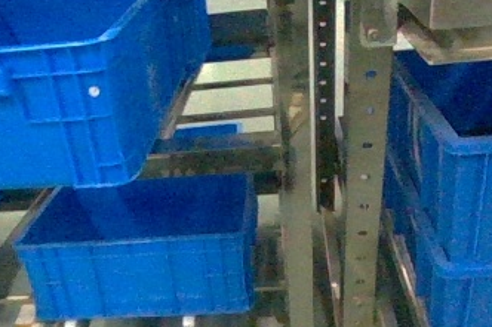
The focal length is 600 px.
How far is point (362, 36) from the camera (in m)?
0.685
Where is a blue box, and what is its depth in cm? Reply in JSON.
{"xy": [150, 246], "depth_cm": 103.0}
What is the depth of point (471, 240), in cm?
73.7
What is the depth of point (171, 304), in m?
1.096
